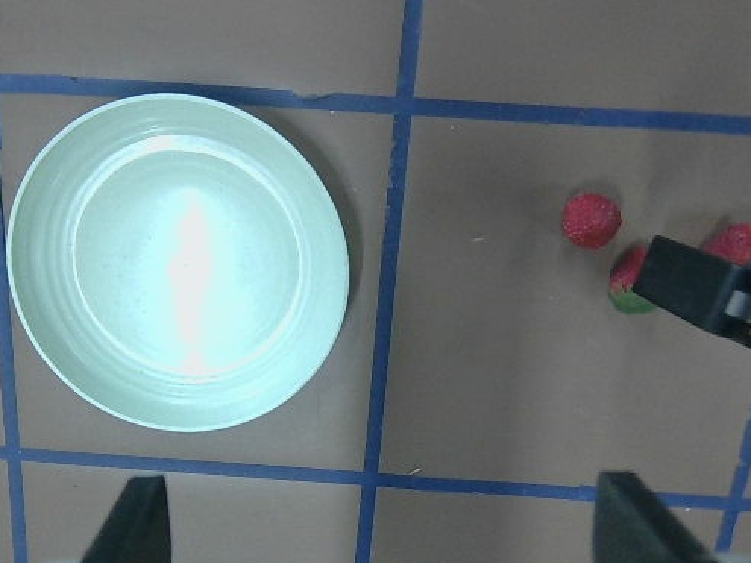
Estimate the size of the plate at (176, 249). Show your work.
Actual span ≈ 19.3 cm
Edges: (8, 263), (346, 263)
Apparent span = 346 - 8 = 338 px
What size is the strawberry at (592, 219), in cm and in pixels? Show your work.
Actual span ≈ 3.0 cm
Edges: (592, 193), (592, 248)
Apparent span = 248 - 193 = 55 px
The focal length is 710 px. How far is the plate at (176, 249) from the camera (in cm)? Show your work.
Depth = focal length × actual span / apparent span = 710 × 19.3 / 338 = 40.5 cm
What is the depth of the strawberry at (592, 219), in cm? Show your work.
Depth = focal length × actual span / apparent span = 710 × 3.0 / 55 = 38.7 cm
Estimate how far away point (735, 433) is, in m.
0.446
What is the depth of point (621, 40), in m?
0.382
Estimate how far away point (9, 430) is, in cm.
46.2
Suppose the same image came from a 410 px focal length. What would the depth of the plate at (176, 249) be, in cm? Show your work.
Depth = focal length × actual span / apparent span = 410 × 19.3 / 338 = 23.4 cm
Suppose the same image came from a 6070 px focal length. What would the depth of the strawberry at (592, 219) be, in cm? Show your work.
Depth = focal length × actual span / apparent span = 6070 × 3.0 / 55 = 331.1 cm
